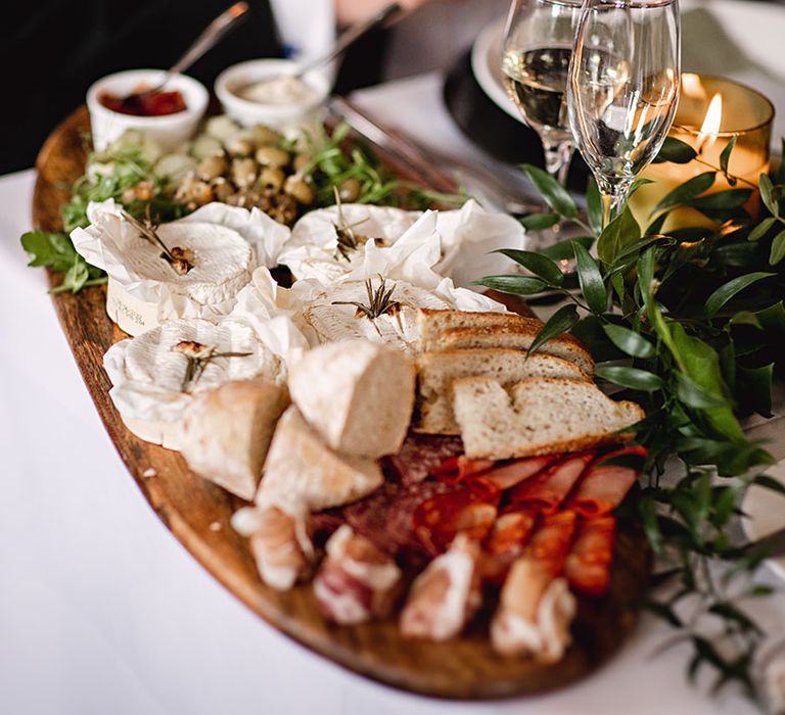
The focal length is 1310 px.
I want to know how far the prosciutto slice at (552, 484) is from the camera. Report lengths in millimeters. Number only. 731
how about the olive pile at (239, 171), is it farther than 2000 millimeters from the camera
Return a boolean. false
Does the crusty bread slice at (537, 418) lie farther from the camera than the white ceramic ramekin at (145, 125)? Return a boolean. false
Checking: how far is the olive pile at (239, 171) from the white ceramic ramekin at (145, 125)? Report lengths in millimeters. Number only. 119
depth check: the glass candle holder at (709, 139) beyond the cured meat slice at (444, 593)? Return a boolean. true
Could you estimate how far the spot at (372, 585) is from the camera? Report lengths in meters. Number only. 0.659
